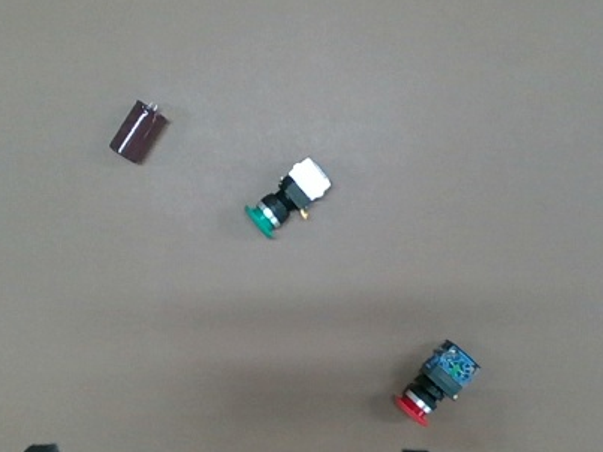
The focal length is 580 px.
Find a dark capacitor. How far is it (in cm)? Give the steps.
Location: (144, 121)
Edges: (123, 157), (156, 105)
Span in the image = sqrt((156 - 123)^2 + (157 - 105)^2) = 62 px
Physical span: about 5.6 cm
Depth = focal length * physical span / span in the image = 580 * 5.6 / 62 = 52.4 cm
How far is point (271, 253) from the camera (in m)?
0.554
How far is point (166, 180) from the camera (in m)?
0.551
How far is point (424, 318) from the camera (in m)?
0.555
